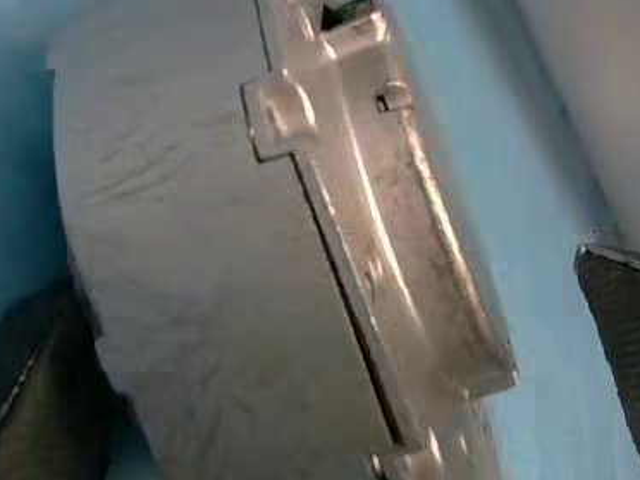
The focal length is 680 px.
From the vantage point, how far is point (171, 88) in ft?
0.243

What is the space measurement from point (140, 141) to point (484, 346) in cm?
5.0

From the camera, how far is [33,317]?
0.078 m

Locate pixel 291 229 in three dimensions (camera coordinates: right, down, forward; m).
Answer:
(-0.003, -0.001, 0.070)

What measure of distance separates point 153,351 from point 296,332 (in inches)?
0.62

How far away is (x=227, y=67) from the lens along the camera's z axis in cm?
7.3

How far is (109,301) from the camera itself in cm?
7.2

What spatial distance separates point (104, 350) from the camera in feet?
0.242

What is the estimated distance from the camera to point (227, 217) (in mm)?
71

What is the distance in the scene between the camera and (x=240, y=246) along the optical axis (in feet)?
0.232

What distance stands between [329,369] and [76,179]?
0.034 m

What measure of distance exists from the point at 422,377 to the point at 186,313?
0.028 meters

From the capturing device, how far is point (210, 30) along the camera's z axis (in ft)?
0.251

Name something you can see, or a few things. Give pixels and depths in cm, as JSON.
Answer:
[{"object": "lid", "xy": [400, 267], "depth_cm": 7.9}]

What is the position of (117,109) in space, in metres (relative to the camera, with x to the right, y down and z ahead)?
(-0.023, -0.015, 0.075)
